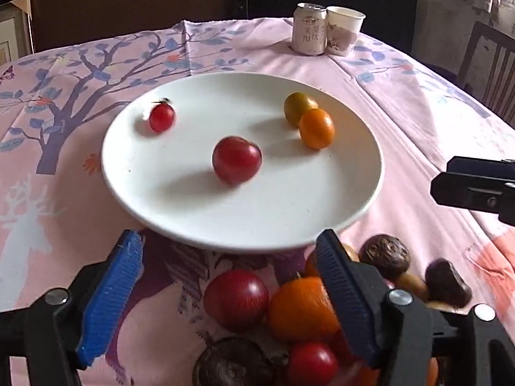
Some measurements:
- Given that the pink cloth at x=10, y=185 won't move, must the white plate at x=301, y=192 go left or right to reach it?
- left
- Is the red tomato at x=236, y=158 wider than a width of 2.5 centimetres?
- yep
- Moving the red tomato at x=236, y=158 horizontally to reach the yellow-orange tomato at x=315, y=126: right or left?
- right
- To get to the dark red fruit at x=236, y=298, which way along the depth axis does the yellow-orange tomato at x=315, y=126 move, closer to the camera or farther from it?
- closer
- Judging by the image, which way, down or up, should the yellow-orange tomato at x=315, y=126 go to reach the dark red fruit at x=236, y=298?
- down
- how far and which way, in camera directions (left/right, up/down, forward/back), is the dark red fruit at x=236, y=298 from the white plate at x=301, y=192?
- left by 5.9 centimetres / down by 4.9 centimetres / back by 10.1 centimetres
